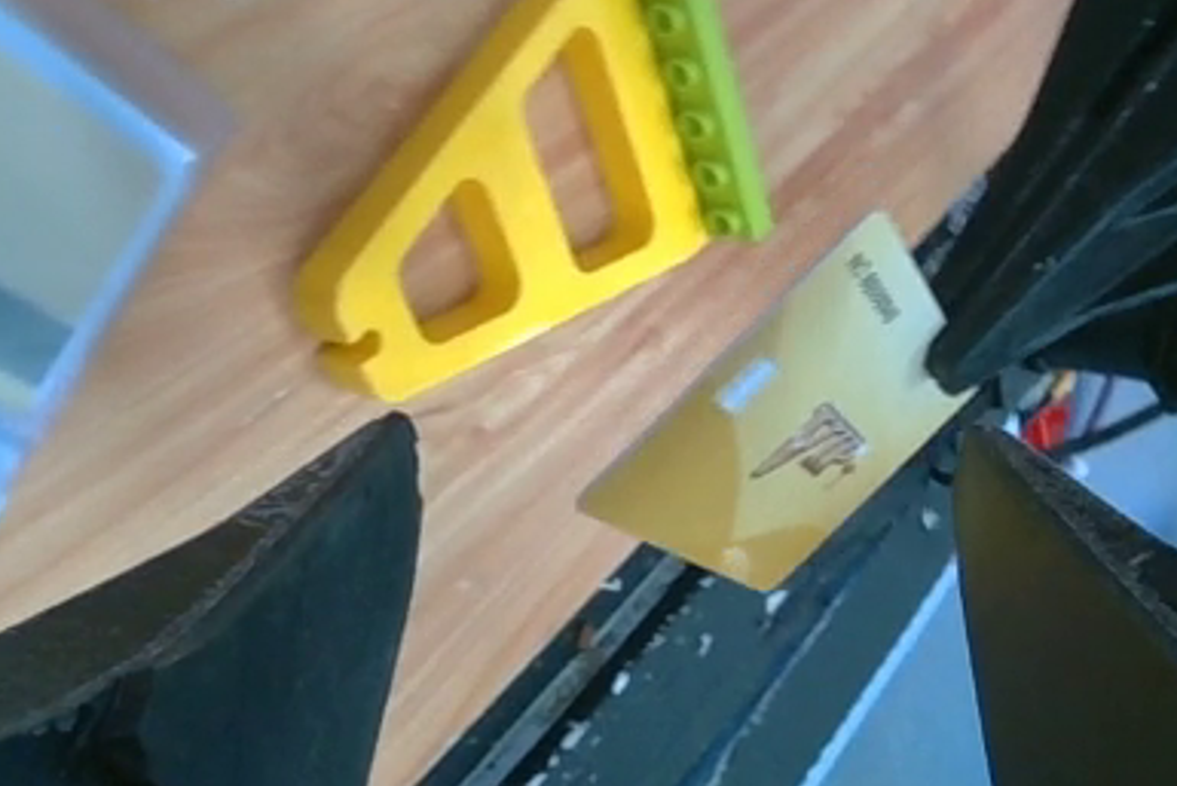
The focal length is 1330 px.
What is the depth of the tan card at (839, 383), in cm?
19.2
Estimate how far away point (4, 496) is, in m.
0.240
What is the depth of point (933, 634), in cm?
58.9
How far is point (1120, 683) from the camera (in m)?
0.091
